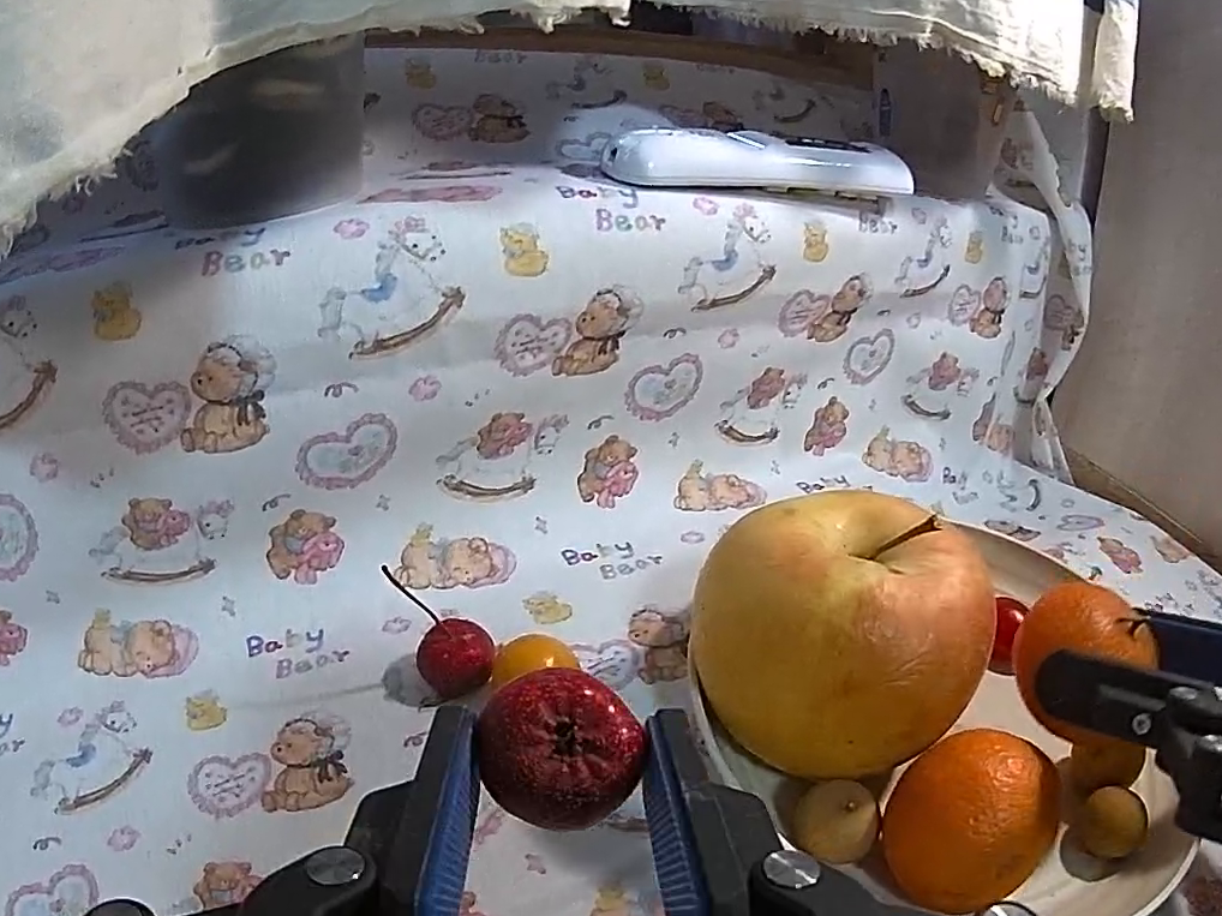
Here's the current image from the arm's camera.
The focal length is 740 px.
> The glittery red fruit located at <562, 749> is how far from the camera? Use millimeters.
around 112 millimeters
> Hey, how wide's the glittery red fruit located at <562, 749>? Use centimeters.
around 2.7 centimeters
